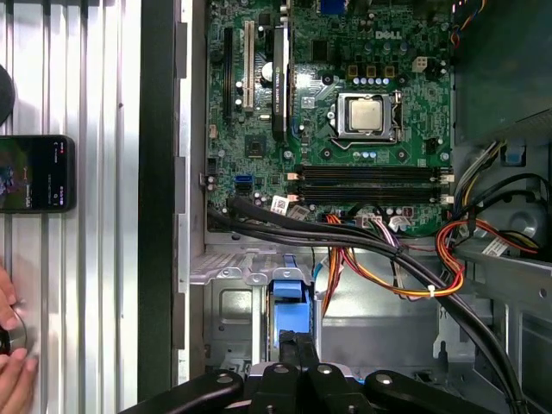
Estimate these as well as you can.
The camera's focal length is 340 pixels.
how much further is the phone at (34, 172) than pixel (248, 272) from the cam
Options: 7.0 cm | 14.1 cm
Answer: 14.1 cm
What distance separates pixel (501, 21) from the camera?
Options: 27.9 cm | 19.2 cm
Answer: 27.9 cm
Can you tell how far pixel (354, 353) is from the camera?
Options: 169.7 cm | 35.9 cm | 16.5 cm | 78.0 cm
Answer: 35.9 cm
